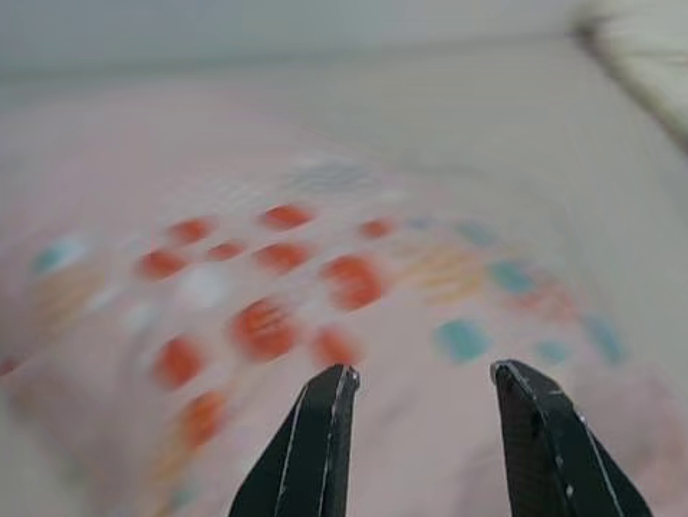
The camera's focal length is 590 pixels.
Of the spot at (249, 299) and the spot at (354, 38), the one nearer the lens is the spot at (249, 299).
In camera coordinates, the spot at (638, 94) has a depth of 0.811 m.
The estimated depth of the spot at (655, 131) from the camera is 0.764 m.
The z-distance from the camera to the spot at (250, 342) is 0.316 m.
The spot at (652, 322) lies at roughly 0.515 m from the camera.
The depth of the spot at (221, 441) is 0.284 m.
